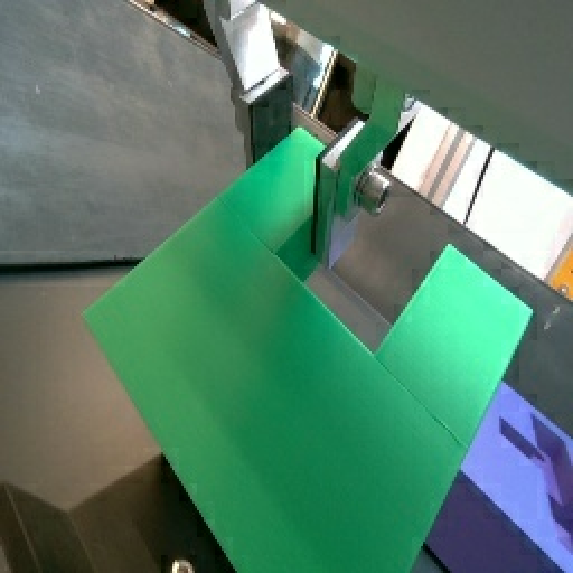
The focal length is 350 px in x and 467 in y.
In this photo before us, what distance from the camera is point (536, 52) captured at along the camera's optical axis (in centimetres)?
5.4

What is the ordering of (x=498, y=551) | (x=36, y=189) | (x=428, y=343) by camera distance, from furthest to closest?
(x=36, y=189)
(x=498, y=551)
(x=428, y=343)

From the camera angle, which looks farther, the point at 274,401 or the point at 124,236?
the point at 124,236

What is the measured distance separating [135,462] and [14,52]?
243mm

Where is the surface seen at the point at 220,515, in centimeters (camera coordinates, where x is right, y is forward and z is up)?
(-1.4, 8.3, -4.1)

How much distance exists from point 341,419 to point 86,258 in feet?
0.827

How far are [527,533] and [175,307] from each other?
0.230 m

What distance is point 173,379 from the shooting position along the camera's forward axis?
97 millimetres

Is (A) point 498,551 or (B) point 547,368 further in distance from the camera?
(B) point 547,368

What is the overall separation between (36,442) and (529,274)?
549 mm

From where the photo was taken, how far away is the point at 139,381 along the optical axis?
0.318 feet

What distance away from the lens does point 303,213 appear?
0.409 ft

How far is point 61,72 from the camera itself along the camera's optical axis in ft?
0.927

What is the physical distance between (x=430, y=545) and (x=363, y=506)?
196 millimetres

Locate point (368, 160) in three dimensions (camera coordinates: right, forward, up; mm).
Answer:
(28, 110, 30)

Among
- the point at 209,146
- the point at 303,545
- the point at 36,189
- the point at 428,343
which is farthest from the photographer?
the point at 209,146

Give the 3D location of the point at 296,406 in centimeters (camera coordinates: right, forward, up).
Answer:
(0.4, 9.4, -2.4)

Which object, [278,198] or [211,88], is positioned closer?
[278,198]

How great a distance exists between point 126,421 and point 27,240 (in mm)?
128

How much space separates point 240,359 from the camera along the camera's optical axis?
0.099 m

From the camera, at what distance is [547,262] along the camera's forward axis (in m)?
0.528

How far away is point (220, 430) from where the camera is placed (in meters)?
0.091

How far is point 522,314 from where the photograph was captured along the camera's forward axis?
0.107 meters
